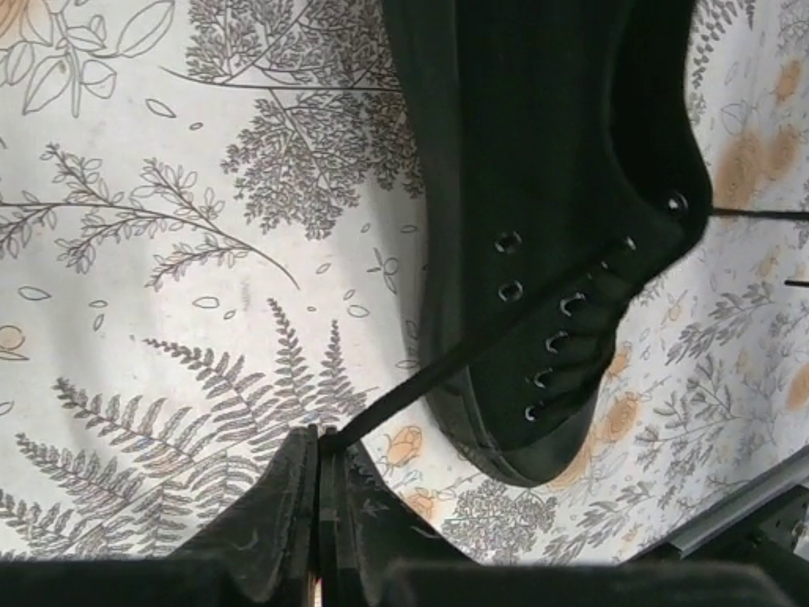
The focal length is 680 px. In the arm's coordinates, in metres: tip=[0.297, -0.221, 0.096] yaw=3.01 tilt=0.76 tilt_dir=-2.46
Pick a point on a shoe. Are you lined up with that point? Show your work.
Shoe: at (542, 57)
Spot straight below the gripper: (185, 340)
Error right in the image ≈ 0.100 m
Error up in the image ≈ 0.084 m
Image right, in the arm's axes = (cos(yaw), sin(yaw)) = (cos(3.01), sin(3.01)) = (-0.991, 0.131)
Image up, in the arm's axes = (-sin(yaw), cos(yaw)) = (-0.131, -0.991)
Move = error right × image right + error up × image up = 0.100 × (-0.991, 0.131) + 0.084 × (-0.131, -0.991) = (-0.110, -0.070) m
Target = tip + move = (0.297, -0.221) + (-0.110, -0.070) = (0.187, -0.291) m
Distance to move = √((-0.110)² + (-0.070)²) = 0.130 m
Lined up (within 0.02 m)? 0.130 ≥ 0.02, so no
